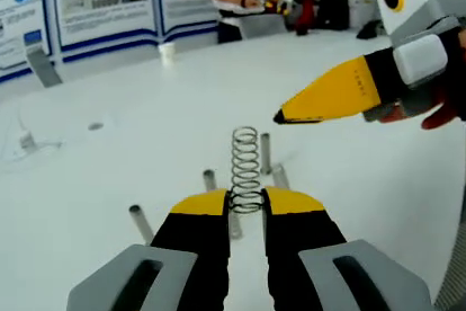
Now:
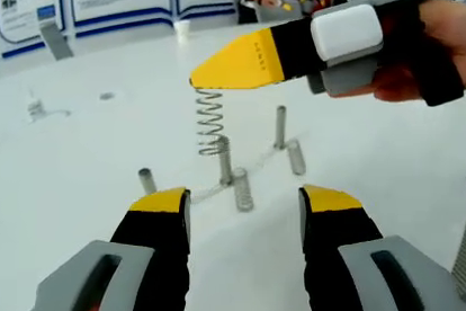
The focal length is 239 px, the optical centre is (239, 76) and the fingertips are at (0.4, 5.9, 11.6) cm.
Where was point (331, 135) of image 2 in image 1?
[316, 159]
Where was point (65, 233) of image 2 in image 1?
[66, 266]
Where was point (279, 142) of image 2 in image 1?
[266, 167]
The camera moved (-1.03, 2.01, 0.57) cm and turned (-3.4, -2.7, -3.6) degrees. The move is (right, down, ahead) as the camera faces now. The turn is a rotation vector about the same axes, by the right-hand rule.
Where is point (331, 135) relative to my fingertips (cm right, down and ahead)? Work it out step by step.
Same point in image 1: (316, 159)
Lens distortion: too large to triangulate
Depth by eye ~ 31.3 cm
Right of the camera ~ 13.0 cm
Down from the camera ~ 8.3 cm
Offset = (right, down, depth) - fingertips = (13.0, 8.3, 31.3) - (0.4, 5.9, 11.6) = (12.6, 2.4, 19.7) cm
If I closed now, would that point be between the fingertips? no
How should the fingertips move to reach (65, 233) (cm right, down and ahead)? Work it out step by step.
Same point in image 1: (66, 266)
Lens distortion: too large to triangulate
Depth by eye ~ 14.8 cm
Right of the camera ~ -17.0 cm
Down from the camera ~ 15.3 cm
Offset = (right, down, depth) - fingertips = (-17.0, 15.3, 14.8) - (0.4, 5.9, 11.6) = (-17.4, 9.4, 3.2) cm
If I closed now, would that point be between the fingertips? no
